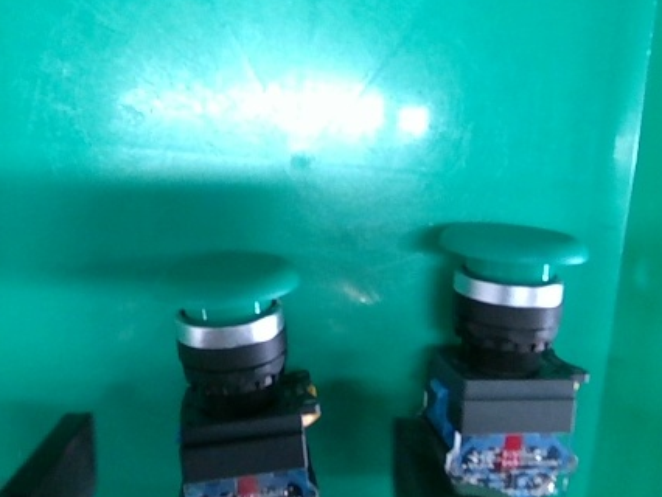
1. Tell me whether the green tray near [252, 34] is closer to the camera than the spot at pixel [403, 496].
No
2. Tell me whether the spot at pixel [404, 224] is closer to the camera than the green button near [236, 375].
No
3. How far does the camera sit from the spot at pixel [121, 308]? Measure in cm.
Approximately 17.7 cm
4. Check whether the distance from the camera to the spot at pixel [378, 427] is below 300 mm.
Yes
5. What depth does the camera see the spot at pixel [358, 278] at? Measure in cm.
Approximately 18.6 cm
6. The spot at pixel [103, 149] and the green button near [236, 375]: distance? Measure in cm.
Approximately 7.6 cm
